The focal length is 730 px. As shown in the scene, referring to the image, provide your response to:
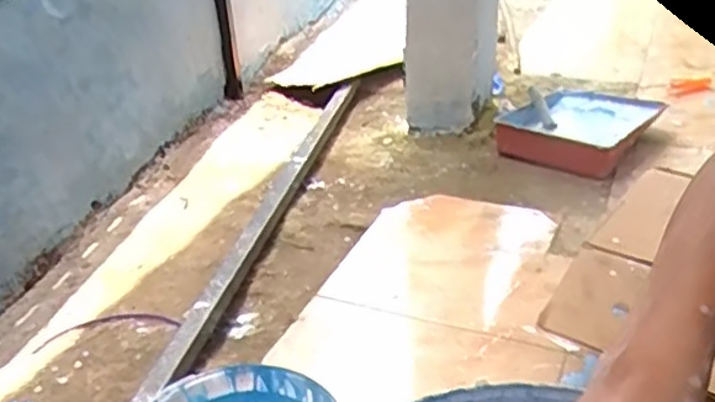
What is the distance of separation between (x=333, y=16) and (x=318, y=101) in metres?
1.071

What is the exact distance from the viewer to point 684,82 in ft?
6.122

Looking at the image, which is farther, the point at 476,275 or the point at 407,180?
the point at 407,180

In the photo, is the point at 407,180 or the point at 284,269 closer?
the point at 284,269

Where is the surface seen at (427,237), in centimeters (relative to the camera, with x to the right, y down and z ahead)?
(12.7, 6.7, 132.7)

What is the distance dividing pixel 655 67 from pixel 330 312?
53.39 inches

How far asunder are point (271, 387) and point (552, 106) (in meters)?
1.262

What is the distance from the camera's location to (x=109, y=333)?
112.8cm

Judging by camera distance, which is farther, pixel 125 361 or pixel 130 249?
pixel 130 249

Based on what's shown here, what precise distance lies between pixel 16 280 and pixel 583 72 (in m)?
1.731

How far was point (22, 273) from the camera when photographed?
1.213 metres

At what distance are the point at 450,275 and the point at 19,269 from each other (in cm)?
72.4

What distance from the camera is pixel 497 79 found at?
6.427 ft

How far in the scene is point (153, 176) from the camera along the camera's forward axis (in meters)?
1.555

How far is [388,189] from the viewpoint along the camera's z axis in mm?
1509

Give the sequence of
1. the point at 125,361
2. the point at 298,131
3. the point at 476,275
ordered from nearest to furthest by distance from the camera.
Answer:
the point at 125,361, the point at 476,275, the point at 298,131

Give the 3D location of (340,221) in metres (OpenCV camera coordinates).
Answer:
(-0.032, 0.040, 1.410)

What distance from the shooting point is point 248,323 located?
1151 mm

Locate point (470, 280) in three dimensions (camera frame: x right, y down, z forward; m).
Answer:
(0.189, 0.134, 1.218)

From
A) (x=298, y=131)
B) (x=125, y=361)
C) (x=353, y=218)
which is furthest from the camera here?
(x=298, y=131)

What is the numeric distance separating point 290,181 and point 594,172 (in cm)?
63.2

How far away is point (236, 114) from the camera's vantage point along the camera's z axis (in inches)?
77.60

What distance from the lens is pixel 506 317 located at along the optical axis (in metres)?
1.171
